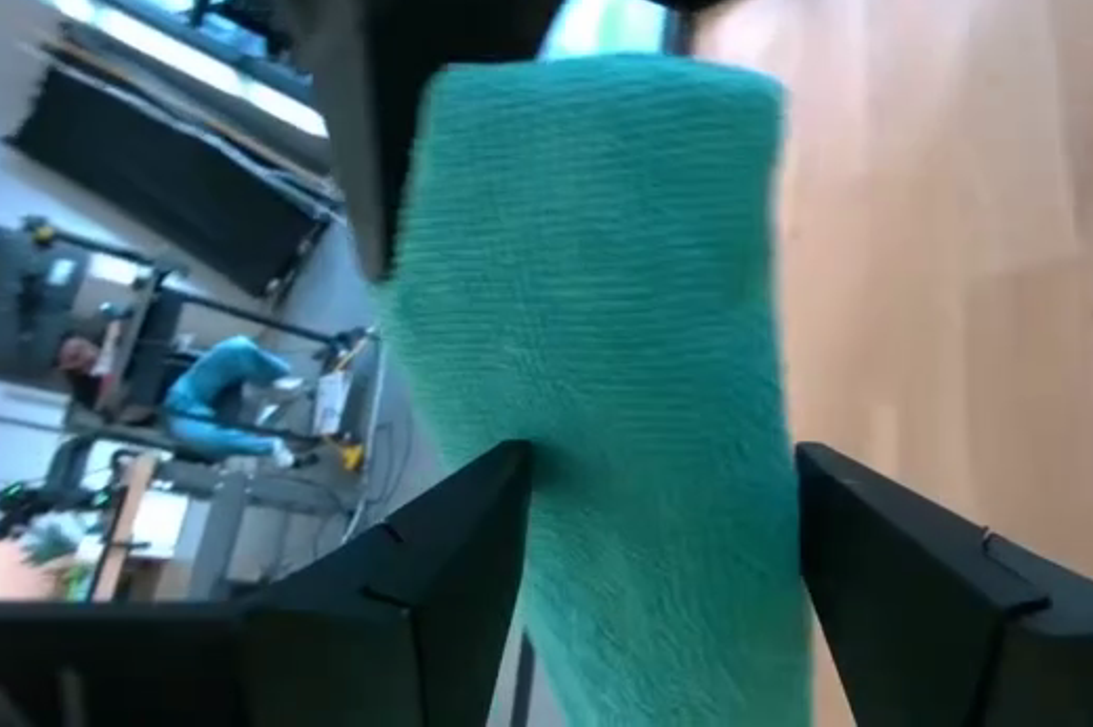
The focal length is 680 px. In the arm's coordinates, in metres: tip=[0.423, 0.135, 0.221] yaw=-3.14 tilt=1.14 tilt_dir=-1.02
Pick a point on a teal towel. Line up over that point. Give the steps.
Teal towel: at (579, 295)
Where the gripper would land: (668, 474)
Offset right in the picture: about 0.007 m (measured in the arm's xy plane; from this camera angle, the point appears left of the landing spot)
Offset up in the picture: about 0.019 m
Picture right, in the arm's axes = (cos(yaw), sin(yaw)) = (cos(-3.14), sin(-3.14)) = (-1.000, -0.002)
Picture up, in the arm's axes = (-sin(yaw), cos(yaw)) = (0.002, -1.000)
Move = offset right * picture right + offset up * picture up = 0.007 * (-1.000, -0.002) + 0.019 * (0.002, -1.000) = (-0.007, -0.019) m
Target = tip + move = (0.423, 0.135) + (-0.007, -0.019) = (0.416, 0.116) m
Length of the move = sqrt((-0.007)^2 + (-0.019)^2) = 0.02025 m
Lined up already (within 0.02 m)? 0.02025 >= 0.02, so no
